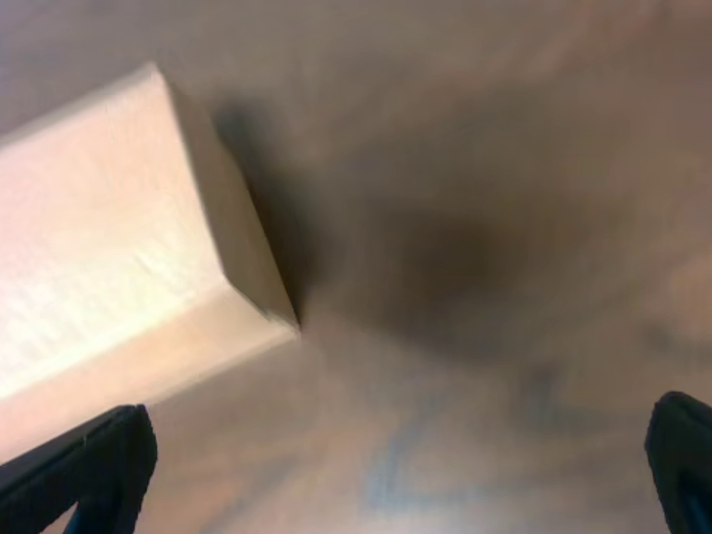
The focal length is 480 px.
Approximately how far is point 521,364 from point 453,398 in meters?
0.042

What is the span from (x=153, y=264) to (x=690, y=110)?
324 millimetres

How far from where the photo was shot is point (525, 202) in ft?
0.957

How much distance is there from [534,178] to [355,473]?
0.205 meters

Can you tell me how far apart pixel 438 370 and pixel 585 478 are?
0.091 m

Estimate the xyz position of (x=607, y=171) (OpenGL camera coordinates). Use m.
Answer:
(0.156, 0.059, -0.288)

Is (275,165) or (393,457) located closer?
(393,457)

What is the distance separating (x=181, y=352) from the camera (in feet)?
0.752

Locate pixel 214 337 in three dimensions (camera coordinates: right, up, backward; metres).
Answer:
(-0.066, -0.033, -0.229)

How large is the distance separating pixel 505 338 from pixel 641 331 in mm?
73

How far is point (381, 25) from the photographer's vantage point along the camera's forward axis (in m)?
0.367

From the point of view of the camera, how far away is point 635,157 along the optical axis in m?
0.287

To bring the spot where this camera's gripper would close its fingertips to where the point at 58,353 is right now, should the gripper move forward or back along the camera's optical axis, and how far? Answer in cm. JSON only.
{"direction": "forward", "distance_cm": 10.9}

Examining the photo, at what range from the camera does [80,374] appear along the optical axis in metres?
0.212

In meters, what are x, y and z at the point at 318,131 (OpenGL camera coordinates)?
(-0.026, 0.096, -0.344)

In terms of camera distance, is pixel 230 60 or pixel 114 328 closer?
pixel 114 328

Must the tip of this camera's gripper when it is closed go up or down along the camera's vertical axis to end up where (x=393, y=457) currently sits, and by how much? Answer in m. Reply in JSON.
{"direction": "down", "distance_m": 0.068}

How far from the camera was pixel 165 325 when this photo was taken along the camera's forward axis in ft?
0.670

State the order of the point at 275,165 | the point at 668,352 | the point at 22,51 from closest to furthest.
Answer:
the point at 668,352, the point at 275,165, the point at 22,51

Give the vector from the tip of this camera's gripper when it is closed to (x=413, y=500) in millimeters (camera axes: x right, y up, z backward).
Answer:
(24, -87, -153)

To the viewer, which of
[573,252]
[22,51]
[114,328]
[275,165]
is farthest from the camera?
[22,51]

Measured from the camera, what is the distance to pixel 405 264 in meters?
0.294

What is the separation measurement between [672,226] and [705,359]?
0.254 ft

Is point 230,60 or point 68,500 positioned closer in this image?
point 68,500

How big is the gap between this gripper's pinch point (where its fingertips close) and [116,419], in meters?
0.049

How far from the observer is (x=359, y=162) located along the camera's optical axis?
0.328 m

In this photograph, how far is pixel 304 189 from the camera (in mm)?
329
